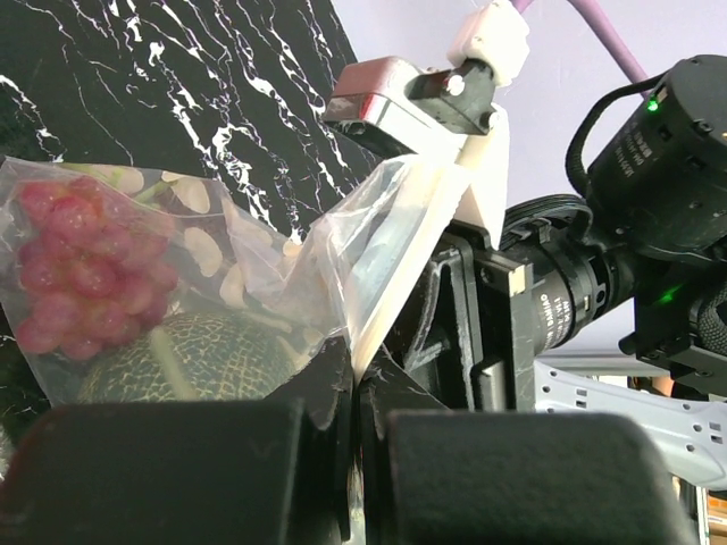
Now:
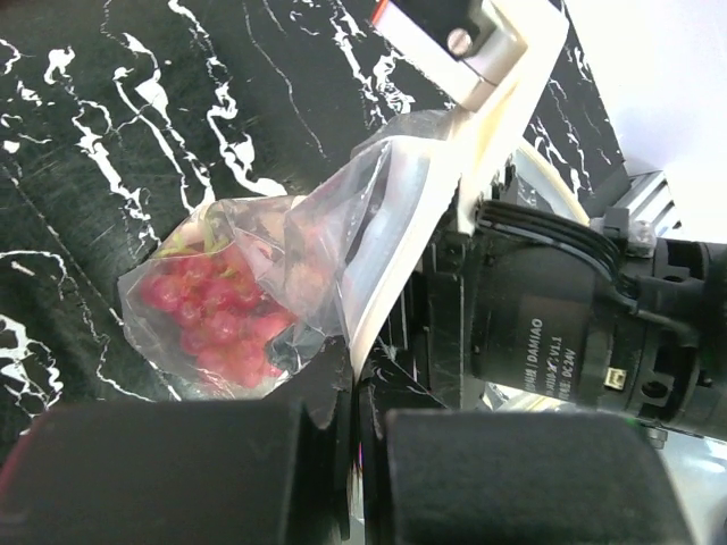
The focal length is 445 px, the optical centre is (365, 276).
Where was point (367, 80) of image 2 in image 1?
[207, 150]
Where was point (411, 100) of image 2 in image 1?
[249, 167]
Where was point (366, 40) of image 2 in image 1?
[203, 113]
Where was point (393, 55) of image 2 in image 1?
[230, 126]
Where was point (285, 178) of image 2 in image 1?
hidden
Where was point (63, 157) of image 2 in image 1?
out of view
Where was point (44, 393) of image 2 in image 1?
out of view
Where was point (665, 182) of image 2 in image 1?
hidden
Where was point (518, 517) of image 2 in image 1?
on the gripper
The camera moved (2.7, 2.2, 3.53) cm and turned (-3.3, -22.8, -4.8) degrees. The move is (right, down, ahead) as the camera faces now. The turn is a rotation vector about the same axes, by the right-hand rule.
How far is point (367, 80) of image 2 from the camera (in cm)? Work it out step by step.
Match in image 1: (207, 150)
Lens distortion: small
Corrected for the turn = (207, 150) rotated by (3.3, 22.8, 4.8) degrees = (401, 124)
Parallax in y = 124 - 80 = 44 px
Pixels from centre = 124 - 276 = -152 px
Depth = (focal length × move down - pixels from centre × move ahead) / parallax = (445 × 2.2 - (-152) × 3.53) / 44 = (979 - (-536.56)) / 44 = 1515.56 / 44 = 34.4 cm
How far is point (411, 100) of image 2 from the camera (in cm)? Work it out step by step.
Match in image 1: (249, 167)
Lens distortion: small
Corrected for the turn = (249, 167) rotated by (3.3, 22.8, 4.8) degrees = (439, 140)
Parallax in y = 140 - 100 = 40 px
Pixels from centre = 140 - 276 = -136 px
Depth = (focal length × move down - pixels from centre × move ahead) / parallax = (445 × 2.2 - (-136) × 3.53) / 40 = (979 - (-480.08)) / 40 = 1459.08 / 40 = 36.5 cm
